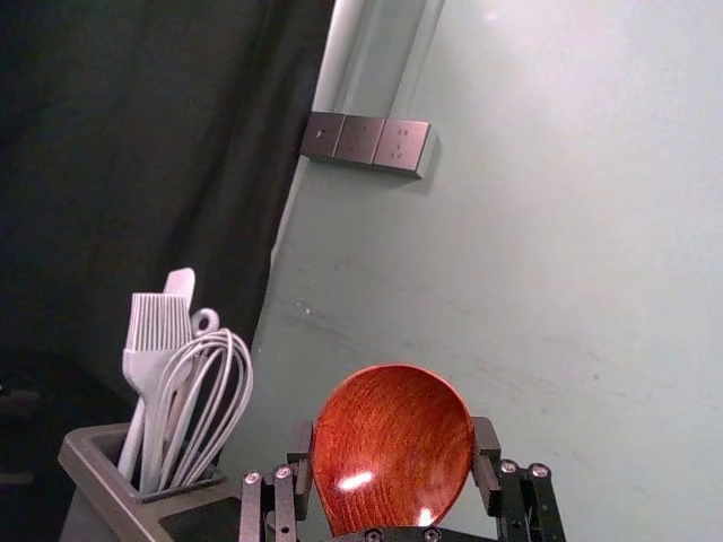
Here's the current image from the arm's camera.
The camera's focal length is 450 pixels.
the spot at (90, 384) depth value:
669 mm
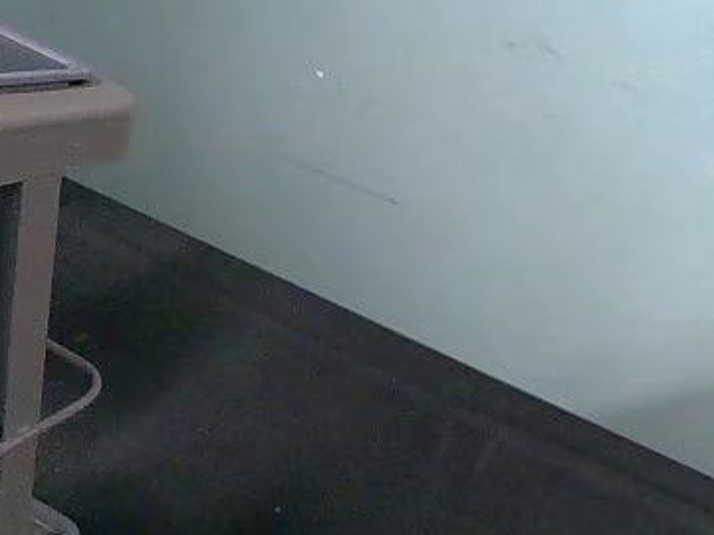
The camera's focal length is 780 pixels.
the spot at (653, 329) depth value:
693 mm
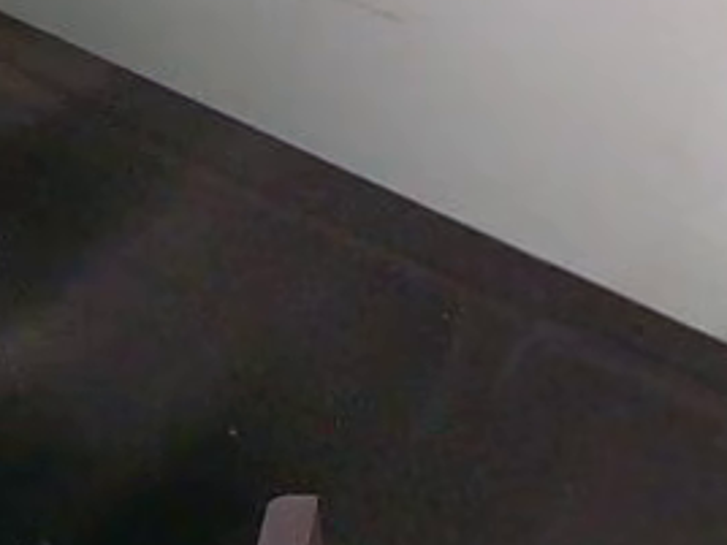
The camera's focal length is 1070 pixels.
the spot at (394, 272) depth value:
400 mm
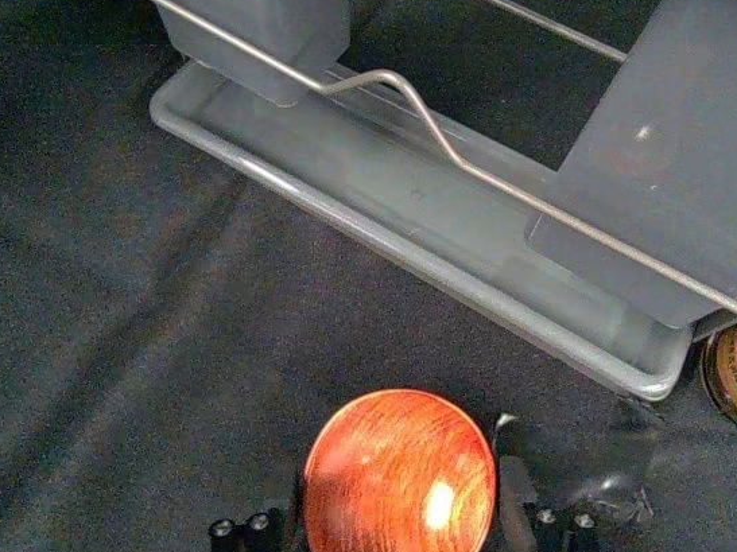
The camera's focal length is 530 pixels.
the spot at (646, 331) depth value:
202 mm
